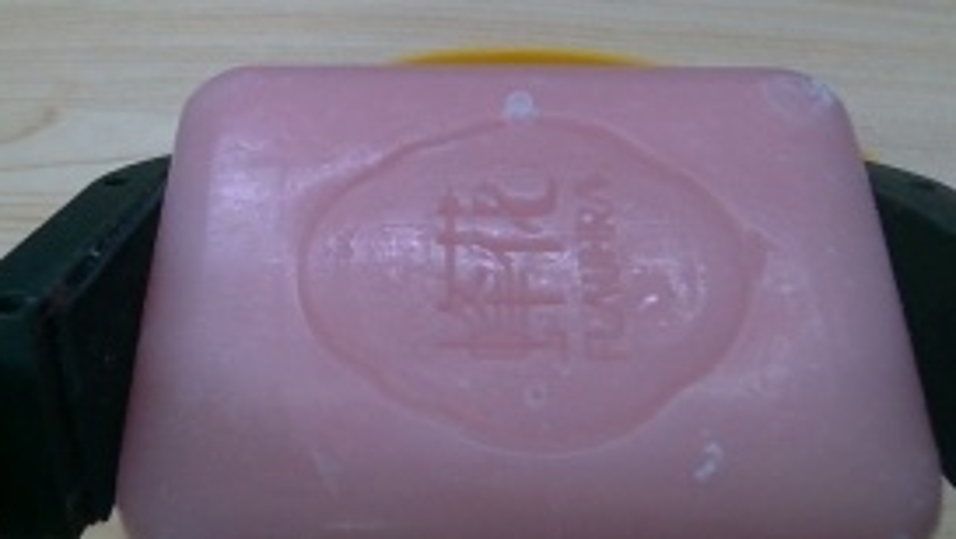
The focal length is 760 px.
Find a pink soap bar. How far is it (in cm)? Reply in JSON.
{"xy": [523, 337], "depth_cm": 7.0}
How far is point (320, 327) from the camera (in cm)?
7.2
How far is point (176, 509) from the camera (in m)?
0.067
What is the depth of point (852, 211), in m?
0.078
